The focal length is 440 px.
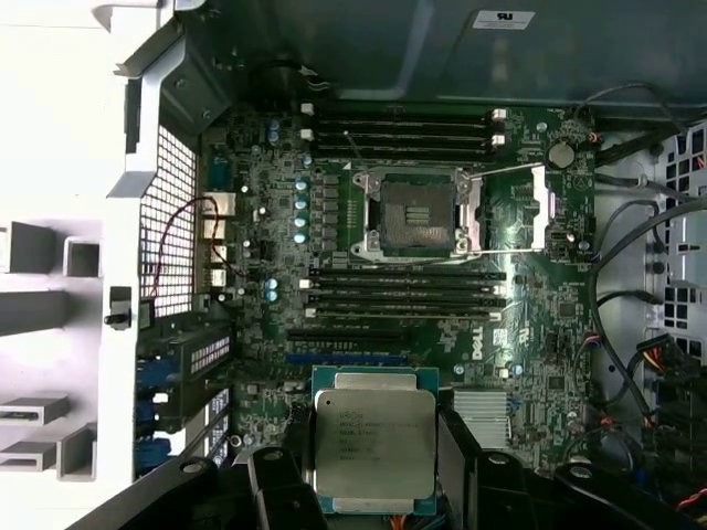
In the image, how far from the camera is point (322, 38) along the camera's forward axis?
10.57 inches

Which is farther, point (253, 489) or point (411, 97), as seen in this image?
point (411, 97)

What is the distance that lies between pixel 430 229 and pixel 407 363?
0.108 m

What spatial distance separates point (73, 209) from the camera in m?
0.363

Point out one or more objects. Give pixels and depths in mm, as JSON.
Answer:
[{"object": "empty socket", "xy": [419, 213], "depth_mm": 346}, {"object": "cpu", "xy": [375, 443], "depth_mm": 152}]

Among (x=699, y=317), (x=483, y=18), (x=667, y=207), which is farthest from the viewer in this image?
(x=667, y=207)

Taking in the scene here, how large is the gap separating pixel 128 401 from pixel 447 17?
0.255 metres

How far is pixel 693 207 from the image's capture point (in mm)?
271

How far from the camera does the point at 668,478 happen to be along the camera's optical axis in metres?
0.301

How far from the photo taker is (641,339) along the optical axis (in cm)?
36.3

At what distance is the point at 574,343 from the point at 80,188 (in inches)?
16.79

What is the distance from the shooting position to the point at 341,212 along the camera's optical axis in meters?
0.348

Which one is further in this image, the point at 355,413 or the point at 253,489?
the point at 355,413

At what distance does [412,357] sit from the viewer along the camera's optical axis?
1.136 feet

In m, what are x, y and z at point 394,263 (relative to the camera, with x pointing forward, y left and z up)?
(0.348, -0.035, 0.008)

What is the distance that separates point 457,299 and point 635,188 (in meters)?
0.183

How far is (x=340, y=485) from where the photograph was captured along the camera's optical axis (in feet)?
0.500

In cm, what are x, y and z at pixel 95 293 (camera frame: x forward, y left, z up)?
(35.9, 21.1, -1.6)
